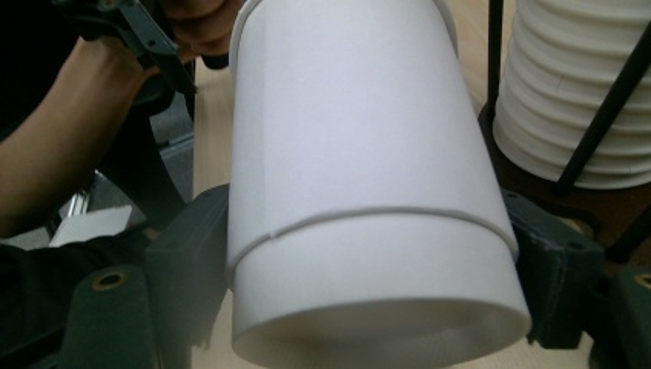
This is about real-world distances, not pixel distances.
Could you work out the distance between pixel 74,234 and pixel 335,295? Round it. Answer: 109 cm
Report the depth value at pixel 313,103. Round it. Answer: 6 cm
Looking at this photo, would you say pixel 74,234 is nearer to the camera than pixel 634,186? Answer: nope
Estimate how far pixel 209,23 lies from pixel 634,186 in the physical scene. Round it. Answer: 25 cm
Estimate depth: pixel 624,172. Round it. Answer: 15 cm
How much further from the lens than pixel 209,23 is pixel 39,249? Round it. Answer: 11 cm
